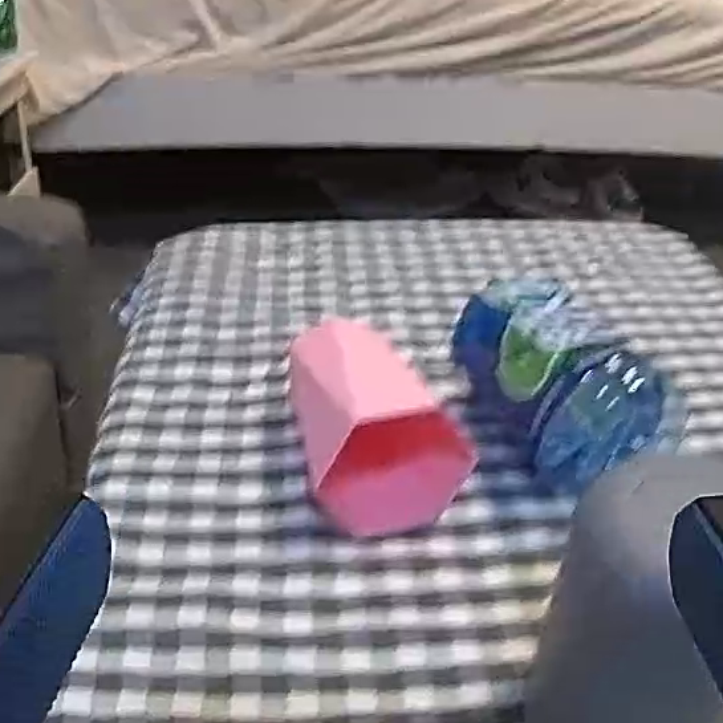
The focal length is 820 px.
**Question:** Would you mind estimating how wide the pink cup @ (x=385, y=445) is?
**Answer:** About 5.9 centimeters.

**Question:** How far into the scene is the pink cup @ (x=385, y=445), counting from the camera?
**Answer:** About 31.6 centimeters.

**Question:** Give me the depth of the smooth matte grey cup @ (x=620, y=702).
**Answer:** About 20.4 centimeters.

